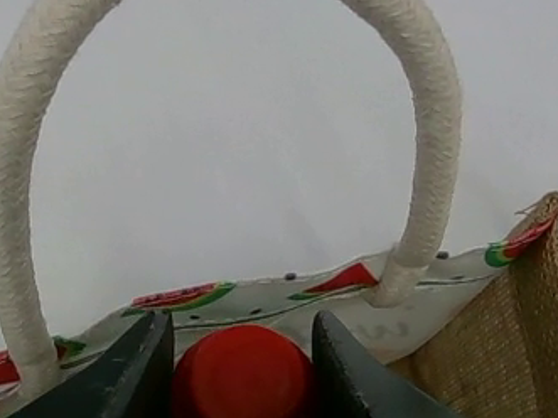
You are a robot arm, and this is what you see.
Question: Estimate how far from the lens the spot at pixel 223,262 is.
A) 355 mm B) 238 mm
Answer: A)

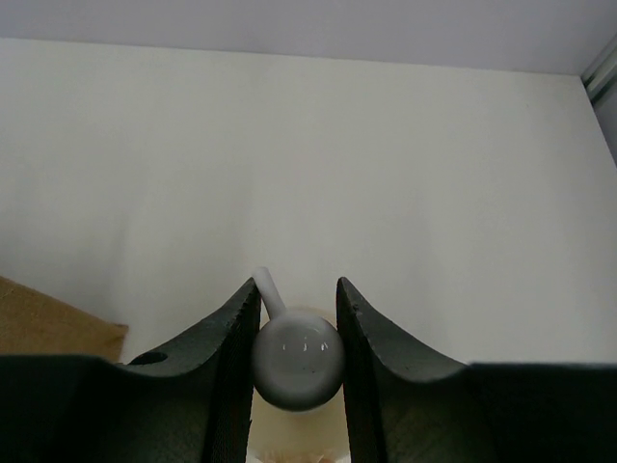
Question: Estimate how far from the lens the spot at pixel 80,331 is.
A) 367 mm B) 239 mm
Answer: B)

